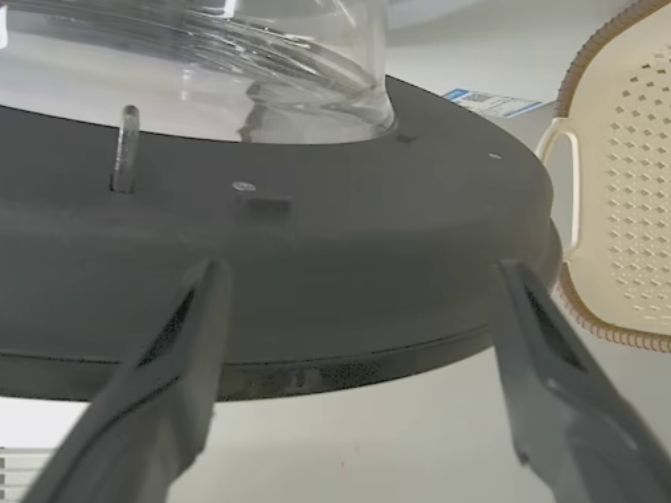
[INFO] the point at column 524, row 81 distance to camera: 618 mm
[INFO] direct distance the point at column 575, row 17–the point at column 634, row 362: 299 mm
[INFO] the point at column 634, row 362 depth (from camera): 570 mm
